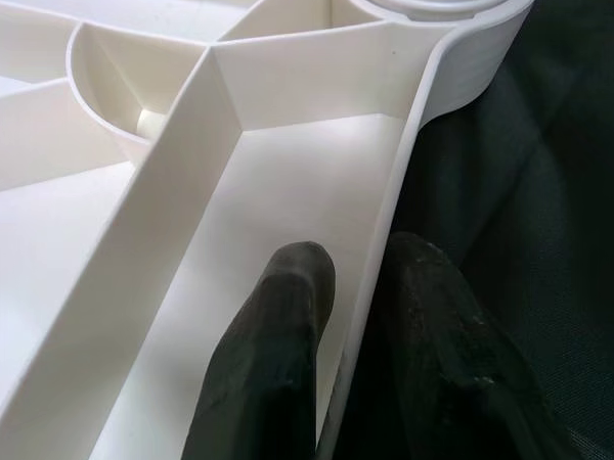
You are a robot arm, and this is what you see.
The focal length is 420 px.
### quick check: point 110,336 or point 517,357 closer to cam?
point 517,357

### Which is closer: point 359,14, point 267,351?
point 267,351

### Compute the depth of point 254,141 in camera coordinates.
6.0 inches

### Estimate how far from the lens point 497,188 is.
5.0 inches

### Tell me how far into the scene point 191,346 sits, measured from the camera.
4.8 inches

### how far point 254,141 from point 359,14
2.2 inches

